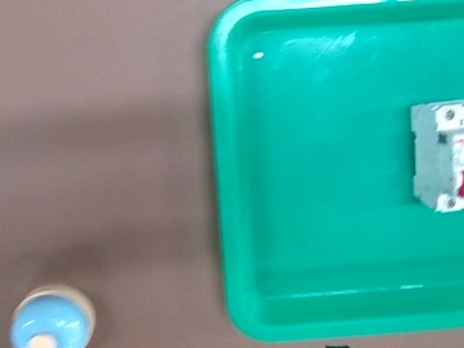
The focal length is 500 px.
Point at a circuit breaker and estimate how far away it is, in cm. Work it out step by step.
Location: (460, 173)
Opposite edges: (457, 101), (462, 209)
Apparent span = √((462 − 457)² + (209 − 101)²) = 108 px
Physical span ≈ 7.7 cm
Depth = focal length × physical span / apparent span = 500 × 7.7 / 108 = 35.6 cm
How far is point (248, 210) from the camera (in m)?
0.40
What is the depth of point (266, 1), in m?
0.35
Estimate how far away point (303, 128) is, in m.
0.39
